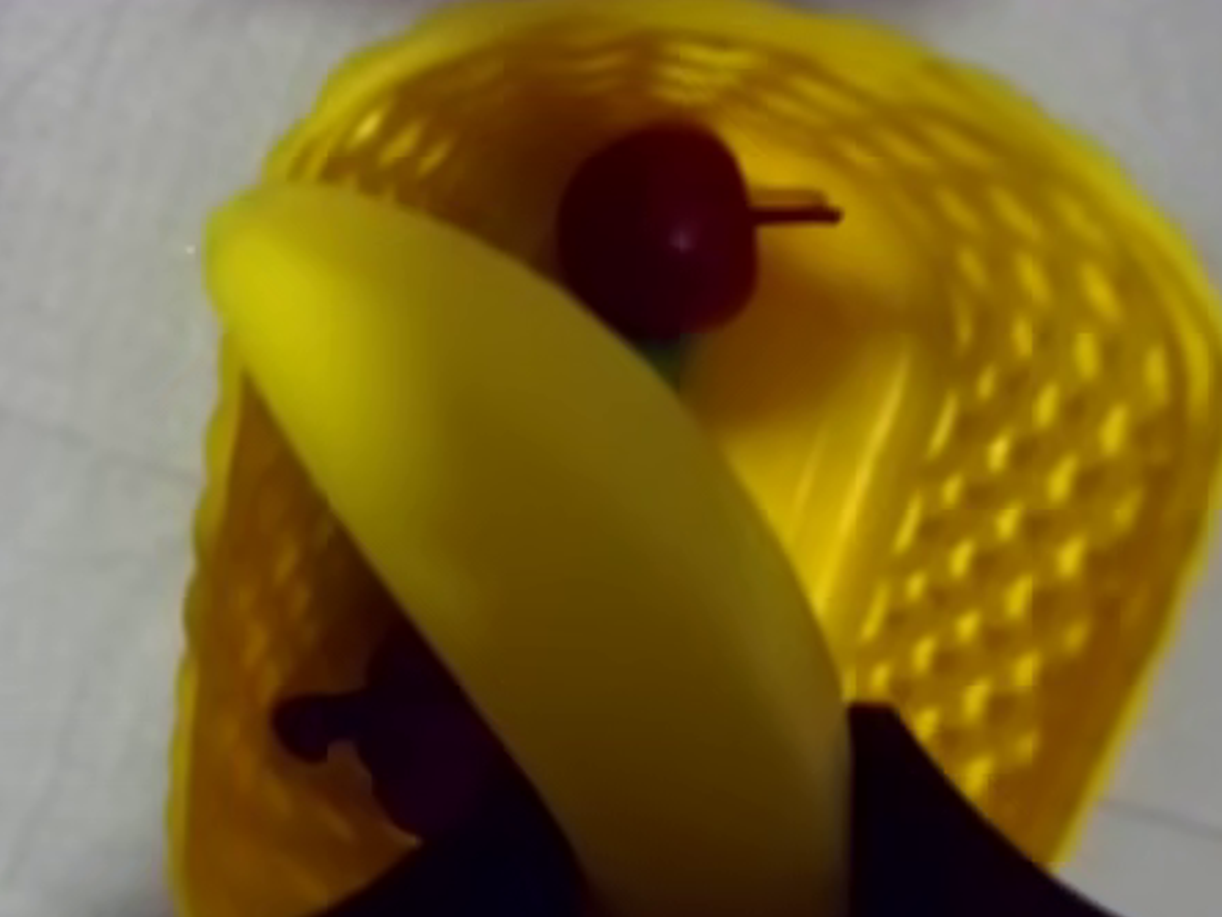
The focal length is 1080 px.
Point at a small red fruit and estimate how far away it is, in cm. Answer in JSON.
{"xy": [650, 227], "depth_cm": 21.1}
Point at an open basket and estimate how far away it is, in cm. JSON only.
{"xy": [1124, 395], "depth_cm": 21.5}
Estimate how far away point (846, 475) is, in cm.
27.5
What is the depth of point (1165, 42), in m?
0.262
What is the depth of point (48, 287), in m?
0.218
